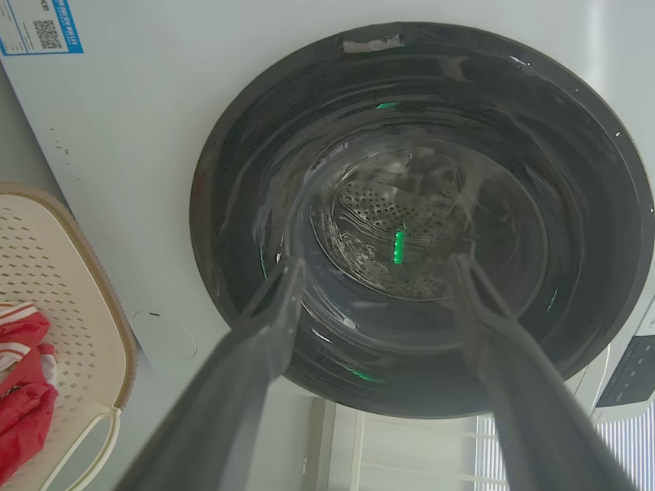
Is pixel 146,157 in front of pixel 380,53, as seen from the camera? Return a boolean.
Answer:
false
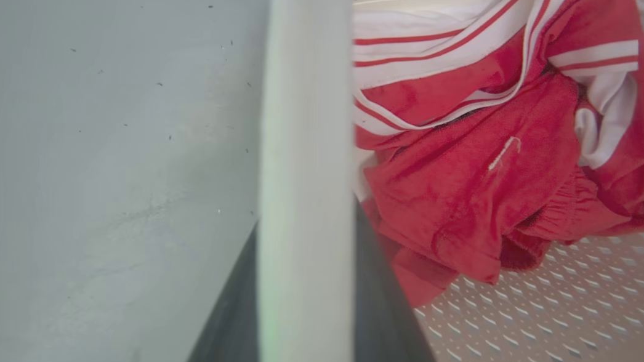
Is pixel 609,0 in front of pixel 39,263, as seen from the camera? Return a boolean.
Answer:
true
